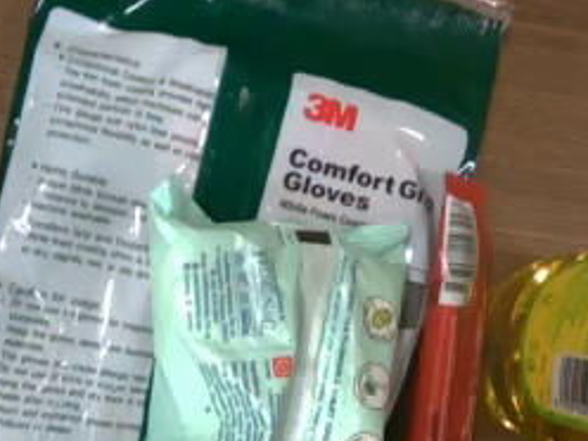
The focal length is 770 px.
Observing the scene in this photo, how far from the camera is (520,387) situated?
0.730 feet

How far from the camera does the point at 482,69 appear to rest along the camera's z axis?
9.88 inches

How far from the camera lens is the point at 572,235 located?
10.37 inches

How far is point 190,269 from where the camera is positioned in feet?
0.622

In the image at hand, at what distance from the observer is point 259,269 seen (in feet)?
0.636

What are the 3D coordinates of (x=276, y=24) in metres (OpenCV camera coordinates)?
(-0.005, -0.056, 0.231)

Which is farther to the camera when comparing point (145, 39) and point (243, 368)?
point (145, 39)

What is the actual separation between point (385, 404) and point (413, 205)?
62 millimetres

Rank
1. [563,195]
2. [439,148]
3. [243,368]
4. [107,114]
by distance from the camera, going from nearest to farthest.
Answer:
[243,368], [107,114], [439,148], [563,195]

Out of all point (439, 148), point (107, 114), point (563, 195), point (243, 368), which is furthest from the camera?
point (563, 195)

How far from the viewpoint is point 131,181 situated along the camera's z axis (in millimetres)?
214

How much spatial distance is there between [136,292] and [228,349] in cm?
3.9

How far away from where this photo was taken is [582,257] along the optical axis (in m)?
0.238

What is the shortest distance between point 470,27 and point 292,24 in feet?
0.195

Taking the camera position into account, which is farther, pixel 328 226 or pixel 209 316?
pixel 328 226

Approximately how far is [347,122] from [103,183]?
0.072 meters

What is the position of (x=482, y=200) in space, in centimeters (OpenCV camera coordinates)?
(5.9, -0.6, 24.4)

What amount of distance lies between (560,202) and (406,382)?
0.086 metres

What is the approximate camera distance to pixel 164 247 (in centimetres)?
19.1

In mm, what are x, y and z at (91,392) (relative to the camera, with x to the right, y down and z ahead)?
(-56, 47, 208)

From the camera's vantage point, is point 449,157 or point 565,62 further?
point 565,62

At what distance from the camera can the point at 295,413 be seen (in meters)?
0.193

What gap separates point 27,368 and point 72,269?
2.9 cm
